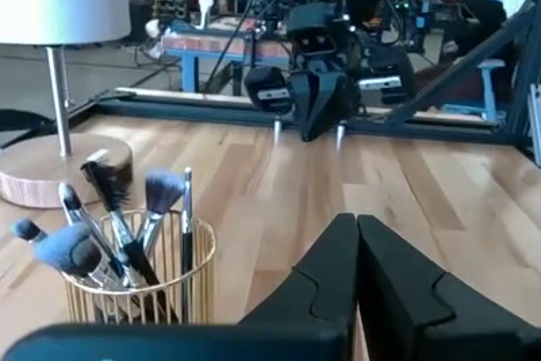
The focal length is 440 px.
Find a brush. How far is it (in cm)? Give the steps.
Location: (164, 184)
Edge pixels: (156, 239), (166, 171)
Size in the image = sqrt((166 - 156)^2 + (239 - 171)^2) = 69 px
Actual size ≈ 4.0 cm
Distance from the camera = focal length * actual size / size in the image = 440 * 4.0 / 69 = 25.5 cm
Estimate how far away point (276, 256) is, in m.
0.40
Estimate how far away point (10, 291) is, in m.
0.33
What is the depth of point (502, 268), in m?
0.41
